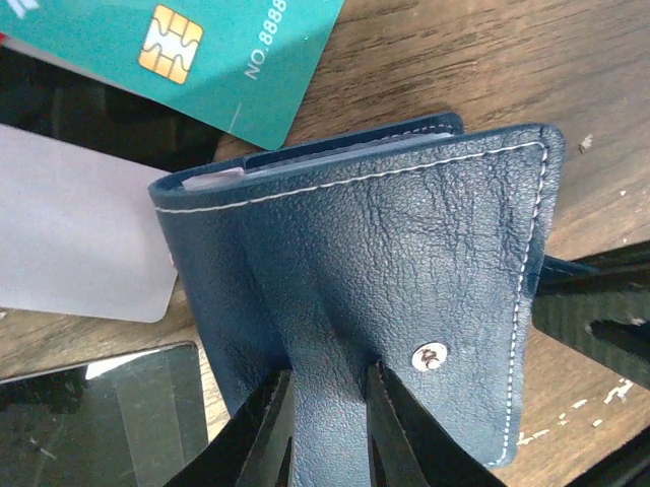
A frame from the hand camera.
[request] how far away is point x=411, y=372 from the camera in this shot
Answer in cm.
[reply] about 9.6 cm
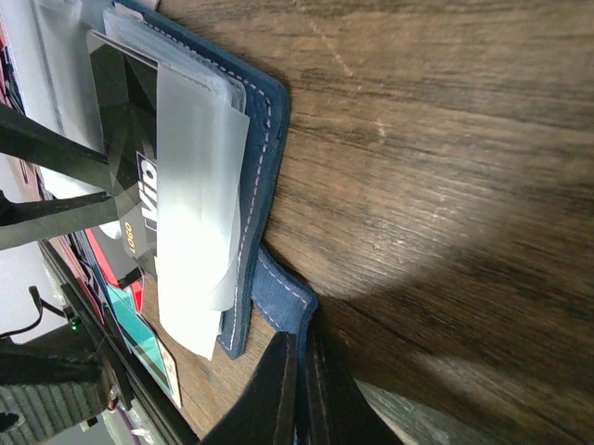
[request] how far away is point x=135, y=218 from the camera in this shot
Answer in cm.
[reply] about 12.9 cm
